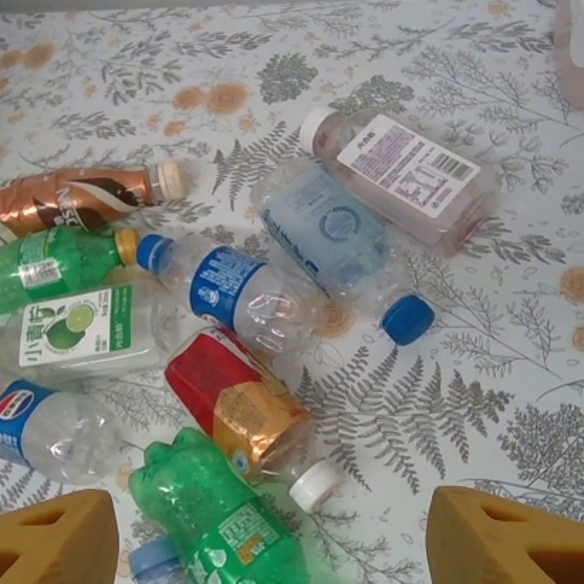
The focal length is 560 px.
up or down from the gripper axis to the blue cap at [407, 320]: down
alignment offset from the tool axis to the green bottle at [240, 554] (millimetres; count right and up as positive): [-16, -184]
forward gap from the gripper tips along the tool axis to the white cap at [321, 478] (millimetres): 188
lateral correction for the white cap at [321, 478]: right
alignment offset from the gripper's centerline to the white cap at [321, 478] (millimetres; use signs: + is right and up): [31, -165]
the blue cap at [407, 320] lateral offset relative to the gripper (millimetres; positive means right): 88
